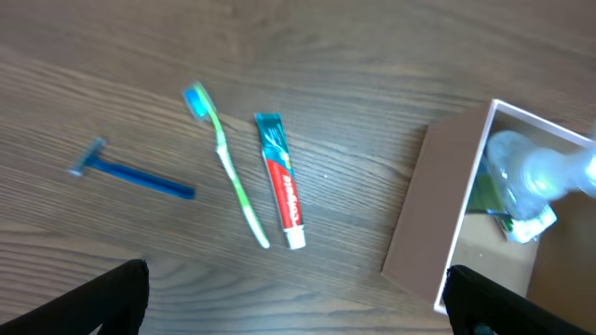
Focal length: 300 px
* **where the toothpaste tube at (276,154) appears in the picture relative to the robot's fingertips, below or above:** above
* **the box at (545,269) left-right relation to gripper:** right
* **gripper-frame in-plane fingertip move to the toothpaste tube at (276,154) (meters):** 0.023 to the left; 0.054 down
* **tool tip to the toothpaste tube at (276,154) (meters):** 0.225
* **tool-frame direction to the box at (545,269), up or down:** down
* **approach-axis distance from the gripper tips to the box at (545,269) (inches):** 7.5
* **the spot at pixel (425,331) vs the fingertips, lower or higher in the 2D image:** lower
